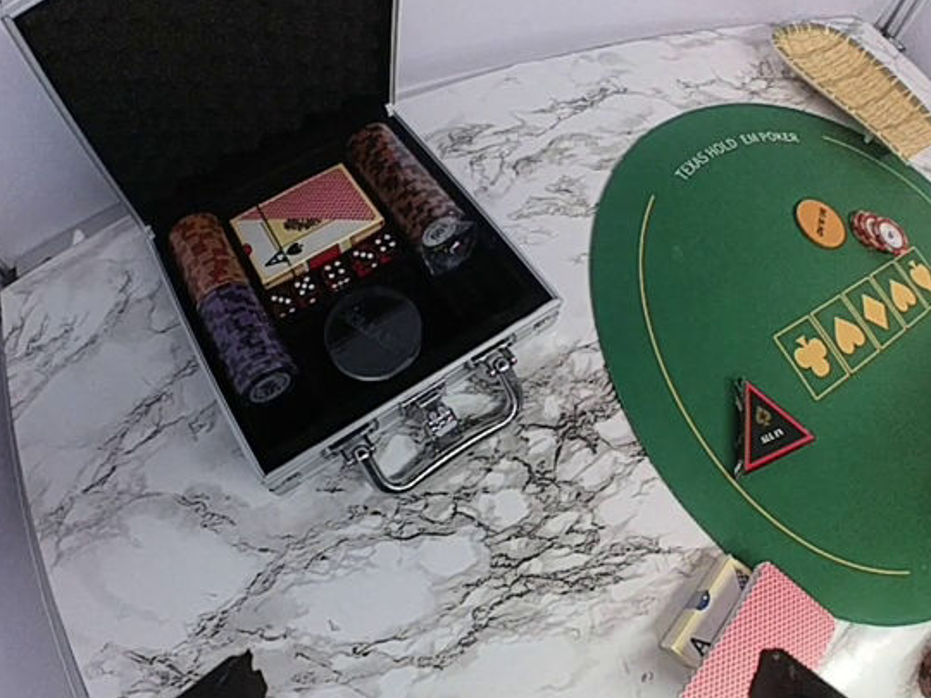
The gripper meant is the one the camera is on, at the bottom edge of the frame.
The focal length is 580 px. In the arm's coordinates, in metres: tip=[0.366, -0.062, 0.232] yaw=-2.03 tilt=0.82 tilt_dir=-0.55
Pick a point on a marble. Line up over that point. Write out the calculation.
Marble: pixel (452, 635)
Spot straight below the gripper: (470, 643)
Offset right in the picture ≈ -0.010 m
Offset up in the picture ≈ 0.004 m
Picture right, in the arm's axes = (cos(yaw), sin(yaw)) = (cos(-2.03), sin(-2.03)) = (-0.443, -0.896)
Picture up, in the arm's axes = (-sin(yaw), cos(yaw)) = (0.896, -0.443)
Move = offset right × picture right + offset up × picture up = -0.010 × (-0.443, -0.896) + 0.004 × (0.896, -0.443) = (0.008, 0.007) m
New position = tip + move = (0.366, -0.062) + (0.008, 0.007) = (0.374, -0.055) m
Distance to move = √(0.008² + 0.007²) = 0.011 m
Lined up to begin with (within 0.02 m)? 0.011 < 0.02, so yes
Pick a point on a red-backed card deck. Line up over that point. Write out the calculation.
Red-backed card deck: pixel (778, 614)
Spot straight below the gripper: (470, 643)
Offset right in the picture ≈ 0.169 m
Offset up in the picture ≈ 0.003 m
Picture right, in the arm's axes = (cos(yaw), sin(yaw)) = (cos(-2.03), sin(-2.03)) = (-0.443, -0.896)
Picture up, in the arm's axes = (-sin(yaw), cos(yaw)) = (0.896, -0.443)
Move = offset right × picture right + offset up × picture up = 0.169 × (-0.443, -0.896) + 0.003 × (0.896, -0.443) = (-0.072, -0.153) m
New position = tip + move = (0.366, -0.062) + (-0.072, -0.153) = (0.294, -0.215) m
Distance to move = √((-0.072)² + (-0.153)²) = 0.169 m
Lined up to begin with (within 0.02 m)? 0.169 ≥ 0.02, so no
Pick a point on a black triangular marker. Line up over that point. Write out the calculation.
Black triangular marker: pixel (774, 433)
Spot straight below the gripper: (470, 643)
Offset right in the picture ≈ 0.196 m
Offset up in the picture ≈ 0.117 m
Picture right, in the arm's axes = (cos(yaw), sin(yaw)) = (cos(-2.03), sin(-2.03)) = (-0.443, -0.896)
Picture up, in the arm's axes = (-sin(yaw), cos(yaw)) = (0.896, -0.443)
Move = offset right × picture right + offset up × picture up = 0.196 × (-0.443, -0.896) + 0.117 × (0.896, -0.443) = (0.018, -0.227) m
New position = tip + move = (0.366, -0.062) + (0.018, -0.227) = (0.384, -0.289) m
Distance to move = √(0.018² + (-0.227)²) = 0.228 m
Lined up to begin with (within 0.02 m)? 0.228 ≥ 0.02, so no
